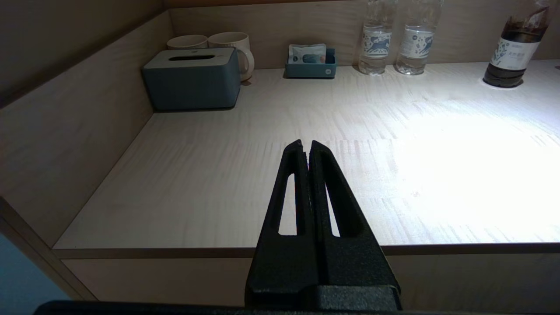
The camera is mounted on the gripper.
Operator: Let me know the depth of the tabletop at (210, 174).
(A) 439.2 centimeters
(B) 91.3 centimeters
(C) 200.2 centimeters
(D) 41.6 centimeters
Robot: (D) 41.6 centimeters
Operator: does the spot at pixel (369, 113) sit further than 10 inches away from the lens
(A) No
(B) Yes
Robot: (B) Yes
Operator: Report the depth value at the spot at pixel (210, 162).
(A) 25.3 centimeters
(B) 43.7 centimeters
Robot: (B) 43.7 centimeters
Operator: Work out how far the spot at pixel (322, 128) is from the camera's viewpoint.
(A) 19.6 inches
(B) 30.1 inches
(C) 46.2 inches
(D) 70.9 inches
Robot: (A) 19.6 inches
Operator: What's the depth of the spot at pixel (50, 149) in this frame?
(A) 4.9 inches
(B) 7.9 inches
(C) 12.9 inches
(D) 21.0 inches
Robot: (C) 12.9 inches
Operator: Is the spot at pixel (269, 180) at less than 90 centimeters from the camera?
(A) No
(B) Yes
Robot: (B) Yes
